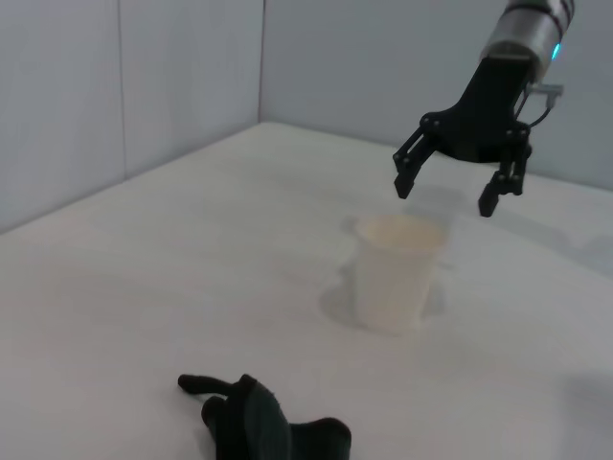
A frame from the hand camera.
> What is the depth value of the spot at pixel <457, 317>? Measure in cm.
approx. 50.2 cm
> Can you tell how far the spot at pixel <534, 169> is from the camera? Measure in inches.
approx. 35.7 in
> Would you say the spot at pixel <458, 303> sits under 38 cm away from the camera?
no
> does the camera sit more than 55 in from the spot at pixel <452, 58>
no
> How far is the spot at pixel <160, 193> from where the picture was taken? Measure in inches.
approx. 26.2 in
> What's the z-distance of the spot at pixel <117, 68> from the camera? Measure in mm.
approx. 638 mm
